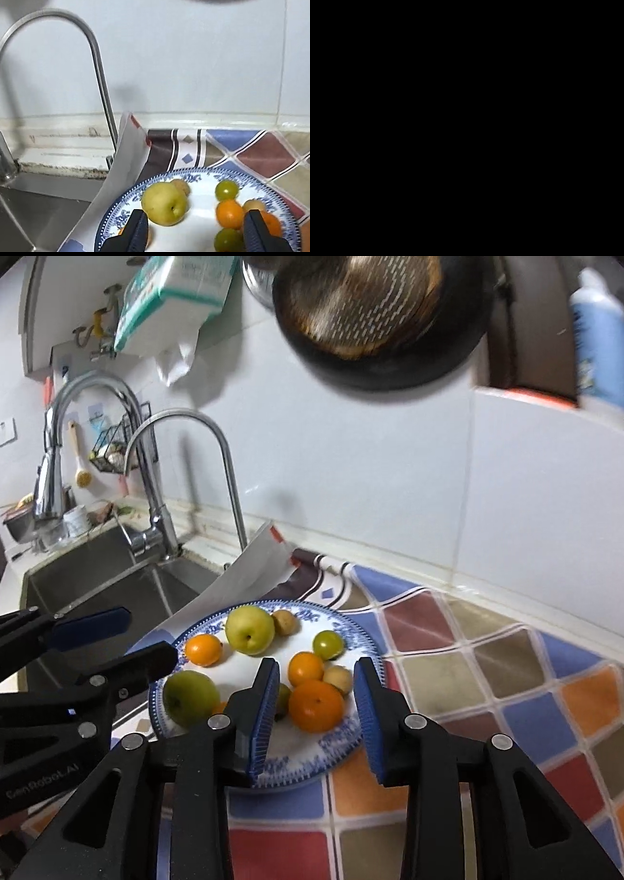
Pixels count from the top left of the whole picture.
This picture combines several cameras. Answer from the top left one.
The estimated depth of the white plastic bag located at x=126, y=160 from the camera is 32 cm.
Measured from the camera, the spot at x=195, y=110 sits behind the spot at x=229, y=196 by 10 cm.
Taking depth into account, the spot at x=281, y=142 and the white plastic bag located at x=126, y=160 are 22 cm apart.
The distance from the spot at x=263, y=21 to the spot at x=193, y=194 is 24 cm.
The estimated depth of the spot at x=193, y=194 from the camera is 30 cm.
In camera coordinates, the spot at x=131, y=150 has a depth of 34 cm.
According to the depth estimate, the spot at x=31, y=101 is 45 cm from the camera.
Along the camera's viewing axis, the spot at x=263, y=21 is 28 cm out.
